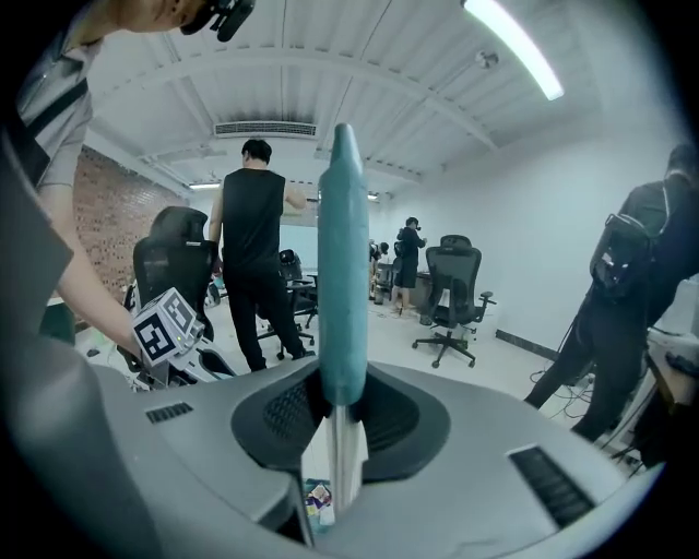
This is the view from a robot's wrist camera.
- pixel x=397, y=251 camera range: 2.6m
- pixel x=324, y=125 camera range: 1.9m
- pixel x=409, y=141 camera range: 2.1m
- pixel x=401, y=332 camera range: 2.1m
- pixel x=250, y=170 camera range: 0.8m
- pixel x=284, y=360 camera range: 1.3m
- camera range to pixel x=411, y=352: 1.6m
